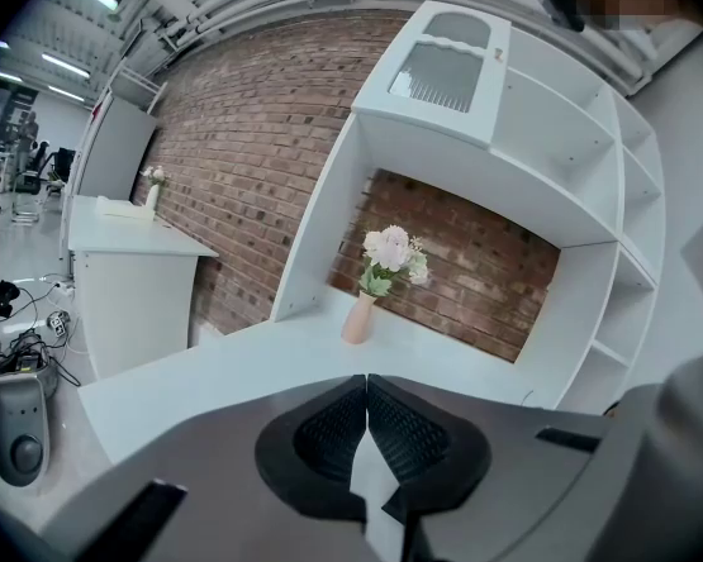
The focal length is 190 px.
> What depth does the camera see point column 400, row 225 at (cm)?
62.8
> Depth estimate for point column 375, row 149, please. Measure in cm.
46.8
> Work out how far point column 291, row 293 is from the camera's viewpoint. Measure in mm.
448
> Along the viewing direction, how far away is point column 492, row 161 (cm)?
30.0
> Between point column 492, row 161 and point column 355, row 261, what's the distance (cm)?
50.0
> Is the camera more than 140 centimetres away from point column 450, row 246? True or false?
False
